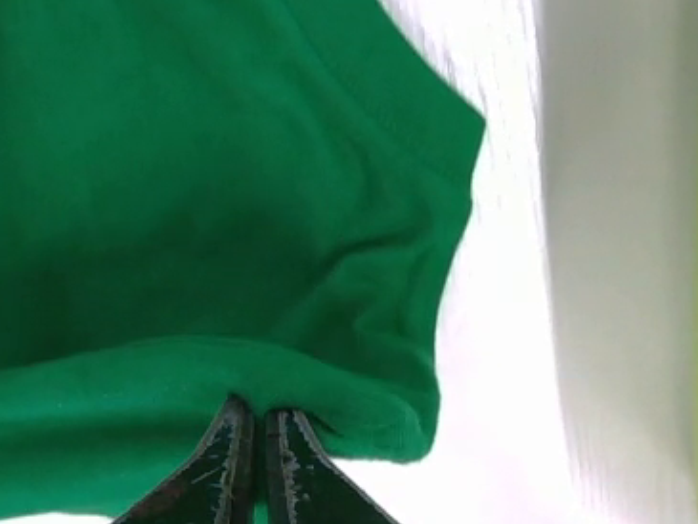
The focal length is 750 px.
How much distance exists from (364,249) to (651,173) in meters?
0.084

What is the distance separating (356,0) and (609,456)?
16.7 centimetres

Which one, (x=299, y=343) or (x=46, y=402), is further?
(x=299, y=343)

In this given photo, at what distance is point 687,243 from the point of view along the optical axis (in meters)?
0.228

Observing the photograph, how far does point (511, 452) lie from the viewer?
25.2cm

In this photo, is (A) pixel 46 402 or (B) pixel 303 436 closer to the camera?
(B) pixel 303 436

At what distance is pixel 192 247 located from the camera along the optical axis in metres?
0.218

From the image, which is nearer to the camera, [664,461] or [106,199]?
[106,199]

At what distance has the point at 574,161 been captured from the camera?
0.218m

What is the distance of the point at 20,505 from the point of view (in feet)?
0.668

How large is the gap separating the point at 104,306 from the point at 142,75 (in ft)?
0.227

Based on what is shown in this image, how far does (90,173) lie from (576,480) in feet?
0.612

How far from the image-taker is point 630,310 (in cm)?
23.5

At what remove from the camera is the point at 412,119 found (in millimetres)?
208

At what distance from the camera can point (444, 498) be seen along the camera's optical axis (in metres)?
0.257

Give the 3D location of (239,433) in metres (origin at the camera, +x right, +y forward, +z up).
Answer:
(-0.017, 0.115, -0.027)

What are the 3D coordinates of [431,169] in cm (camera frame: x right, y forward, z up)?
(2.2, 21.0, 2.5)

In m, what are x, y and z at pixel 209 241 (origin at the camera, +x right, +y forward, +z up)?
(-0.041, 0.218, 0.006)

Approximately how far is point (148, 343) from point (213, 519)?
0.116 m

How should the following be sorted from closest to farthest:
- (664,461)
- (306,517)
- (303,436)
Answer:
1. (306,517)
2. (303,436)
3. (664,461)

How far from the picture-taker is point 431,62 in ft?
0.681

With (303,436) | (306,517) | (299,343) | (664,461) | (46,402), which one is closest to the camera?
(306,517)

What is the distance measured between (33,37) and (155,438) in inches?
4.40
